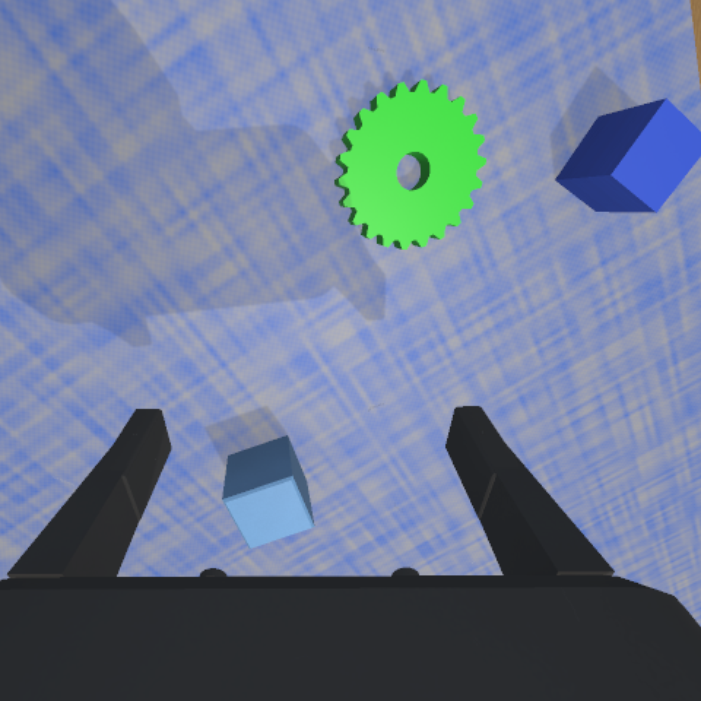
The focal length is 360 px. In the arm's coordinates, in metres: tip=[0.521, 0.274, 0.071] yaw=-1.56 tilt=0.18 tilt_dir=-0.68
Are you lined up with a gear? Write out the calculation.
Gear: pixel (435, 155)
Where the gripper would land: (295, 368)
Error right in the picture: about 0.054 m
Error up in the picture: about 0.088 m
Picture right, in the arm's axes = (cos(yaw), sin(yaw)) = (cos(-1.56), sin(-1.56)) = (0.011, -1.000)
Picture up, in the arm's axes = (-sin(yaw), cos(yaw)) = (1.000, 0.011)
Move = error right * picture right + error up * picture up = 0.054 * (0.011, -1.000) + 0.088 * (1.000, 0.011) = (0.089, -0.053) m
New position = tip + move = (0.521, 0.274) + (0.089, -0.053) = (0.610, 0.221) m
Length of the move = sqrt(0.089^2 + (-0.053)^2) = 0.104 m
Lined up (within 0.02 m)? 0.104 >= 0.02, so no
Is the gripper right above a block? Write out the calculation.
Block: pixel (267, 492)
Where the gripper would land: (295, 368)
Error right in the picture: about -0.015 m
Error up in the picture: about -0.044 m
Picture right, in the arm's axes = (cos(yaw), sin(yaw)) = (cos(-1.56), sin(-1.56)) = (0.011, -1.000)
Picture up, in the arm's axes = (-sin(yaw), cos(yaw)) = (1.000, 0.011)
Move = error right * picture right + error up * picture up = -0.015 * (0.011, -1.000) + (-0.044) * (1.000, 0.011) = (-0.044, 0.015) m
New position = tip + move = (0.521, 0.274) + (-0.044, 0.015) = (0.477, 0.289) m
Length of the move = sqrt((-0.044)^2 + 0.015^2) = 0.046 m
Lined up (within 0.02 m)? 0.046 >= 0.02, so no
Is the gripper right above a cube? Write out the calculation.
Cube: pixel (633, 158)
Where the gripper would land: (295, 368)
Error right in the picture: about 0.119 m
Error up in the picture: about 0.086 m
Picture right, in the arm's axes = (cos(yaw), sin(yaw)) = (cos(-1.56), sin(-1.56)) = (0.011, -1.000)
Picture up, in the arm's axes = (-sin(yaw), cos(yaw)) = (1.000, 0.011)
Move = error right * picture right + error up * picture up = 0.119 * (0.011, -1.000) + 0.086 * (1.000, 0.011) = (0.087, -0.118) m
New position = tip + move = (0.521, 0.274) + (0.087, -0.118) = (0.608, 0.156) m
Length of the move = sqrt(0.087^2 + (-0.118)^2) = 0.147 m
Lined up (within 0.02 m)? 0.147 >= 0.02, so no
